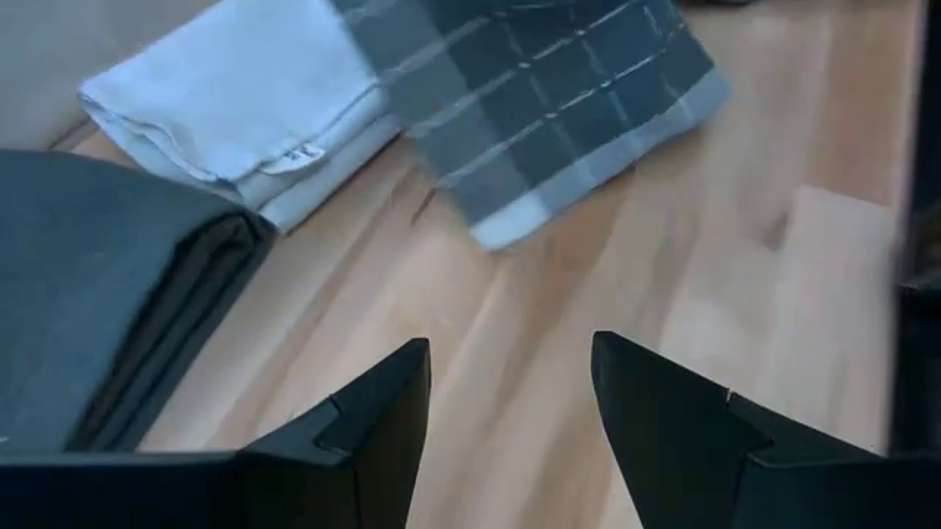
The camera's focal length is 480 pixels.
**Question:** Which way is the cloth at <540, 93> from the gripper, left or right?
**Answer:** Right

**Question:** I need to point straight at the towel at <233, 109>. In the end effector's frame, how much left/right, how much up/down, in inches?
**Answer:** 6.7 inches left, 1.9 inches up

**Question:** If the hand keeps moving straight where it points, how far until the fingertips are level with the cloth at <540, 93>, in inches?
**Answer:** About 7.5 inches

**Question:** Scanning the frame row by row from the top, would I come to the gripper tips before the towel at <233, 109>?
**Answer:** No

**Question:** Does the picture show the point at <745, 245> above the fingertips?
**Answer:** Yes

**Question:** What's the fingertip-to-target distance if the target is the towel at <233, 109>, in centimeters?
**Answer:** About 29.2 centimeters

